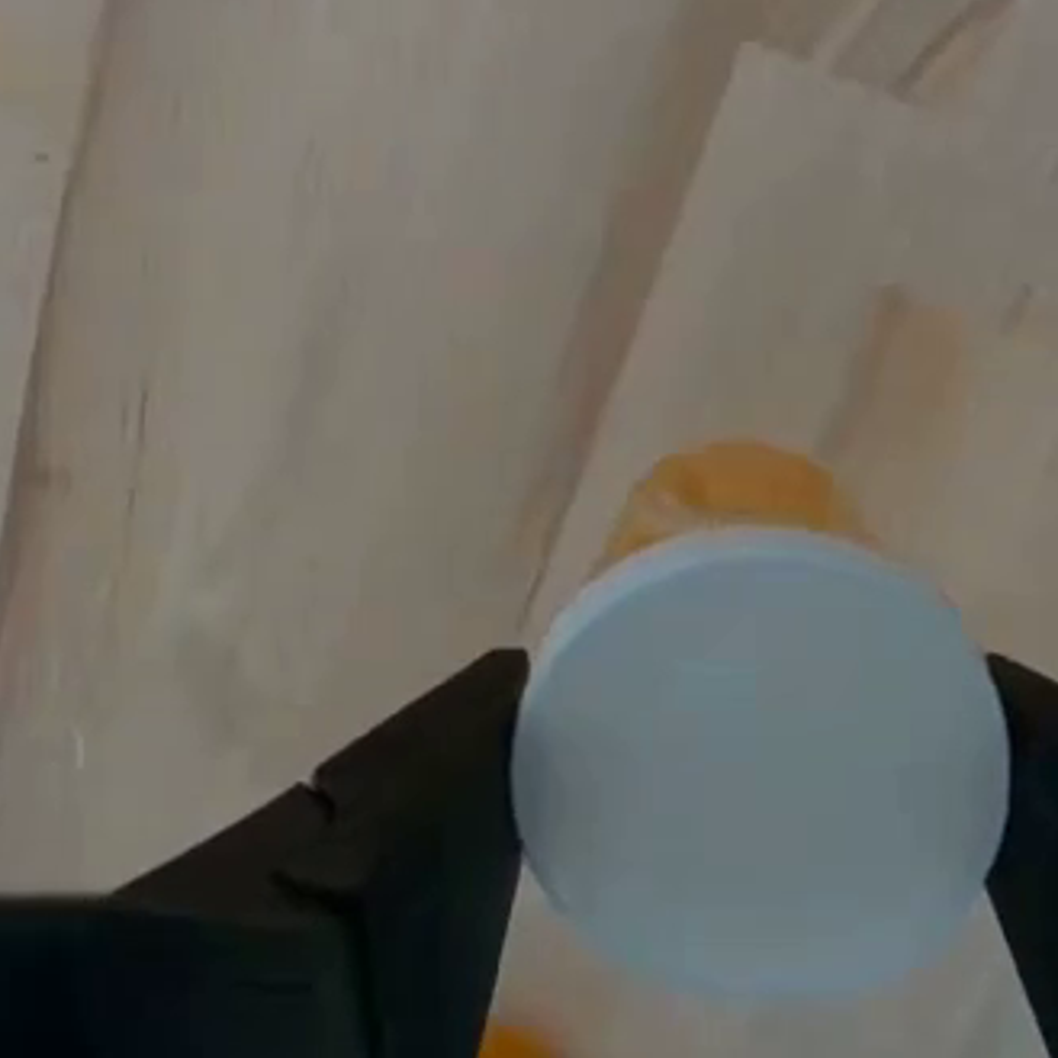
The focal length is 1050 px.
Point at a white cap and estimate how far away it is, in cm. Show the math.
Position in the image: (763, 744)
Edge pixels: (760, 532), (760, 995)
Size in pixels = 995 - 532 = 463 px
Real size: about 4.4 cm
Depth = focal length * real size / size in pixels = 1050 * 4.4 / 463 = 10.0 cm
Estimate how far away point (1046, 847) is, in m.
0.084
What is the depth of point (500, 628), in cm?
25.8
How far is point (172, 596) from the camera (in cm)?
27.0
